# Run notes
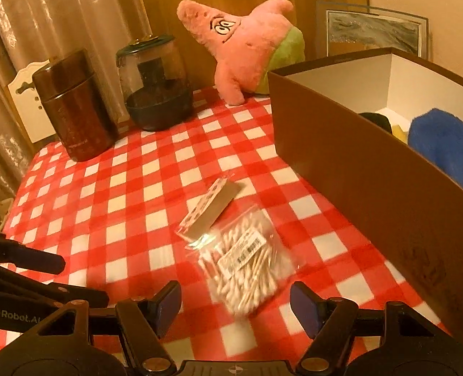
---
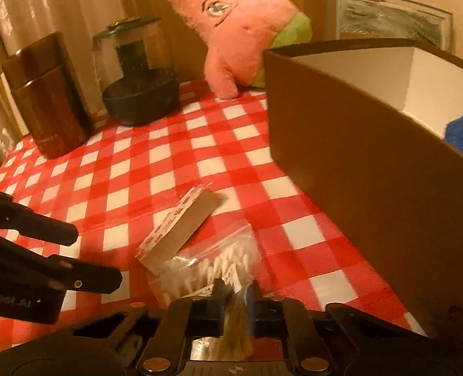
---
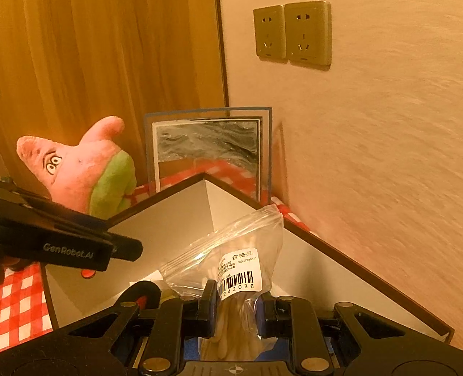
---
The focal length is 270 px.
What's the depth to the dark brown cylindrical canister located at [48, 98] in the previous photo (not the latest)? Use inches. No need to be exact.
about 12 in
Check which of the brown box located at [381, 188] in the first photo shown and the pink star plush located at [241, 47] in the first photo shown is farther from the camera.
the pink star plush
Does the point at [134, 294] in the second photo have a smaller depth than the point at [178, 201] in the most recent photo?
yes
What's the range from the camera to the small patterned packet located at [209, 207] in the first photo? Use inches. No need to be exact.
about 11 in
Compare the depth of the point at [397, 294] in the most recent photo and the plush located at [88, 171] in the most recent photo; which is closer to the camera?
the point at [397, 294] in the most recent photo
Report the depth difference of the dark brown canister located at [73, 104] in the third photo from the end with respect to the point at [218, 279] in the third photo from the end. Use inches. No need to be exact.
about 6 in
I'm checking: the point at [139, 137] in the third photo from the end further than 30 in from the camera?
no
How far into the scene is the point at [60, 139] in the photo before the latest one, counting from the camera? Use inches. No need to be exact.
about 14 in
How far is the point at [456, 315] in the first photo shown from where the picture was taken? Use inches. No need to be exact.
about 6 in
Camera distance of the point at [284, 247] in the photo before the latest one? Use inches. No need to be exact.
about 8 in
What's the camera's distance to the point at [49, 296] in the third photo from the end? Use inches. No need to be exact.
about 5 in
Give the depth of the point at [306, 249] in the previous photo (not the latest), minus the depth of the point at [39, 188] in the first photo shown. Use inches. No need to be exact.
-9 in
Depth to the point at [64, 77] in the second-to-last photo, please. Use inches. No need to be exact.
about 13 in
